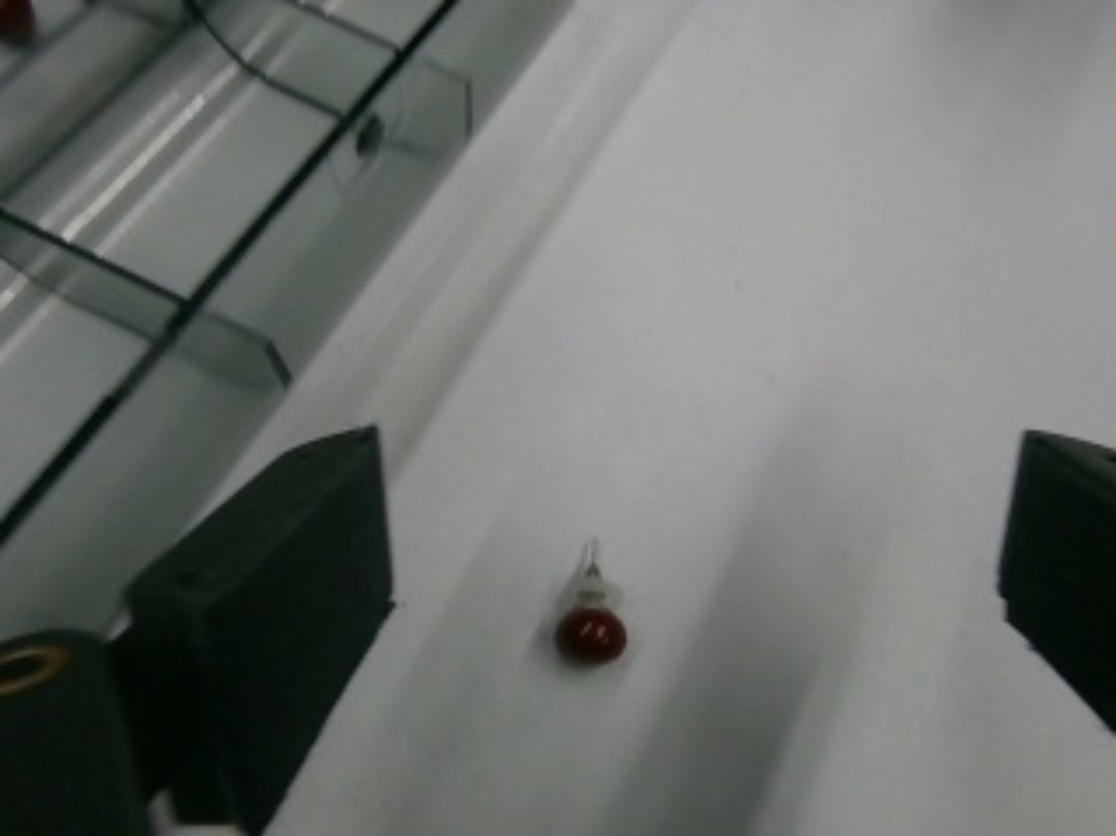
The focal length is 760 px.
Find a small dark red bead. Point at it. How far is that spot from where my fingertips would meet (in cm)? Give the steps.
Where the fingertips would meet: pixel (694, 470), depth ≈ 11.4 cm
Small dark red bead: pixel (589, 638), depth ≈ 11.7 cm
Ahead = object depth − fingertip depth = 11.7 − 11.4 = 0.3 cm
Right of the fingertips ≈ -1.6 cm
Down from the fingertips ≈ 2.6 cm
Distance = √(ahead² + right² + down²) = √(0.3² + (-1.6)² + 2.6²) = 3.1 cm
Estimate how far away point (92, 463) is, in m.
0.12
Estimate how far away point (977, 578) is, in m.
0.14
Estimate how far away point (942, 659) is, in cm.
13.4
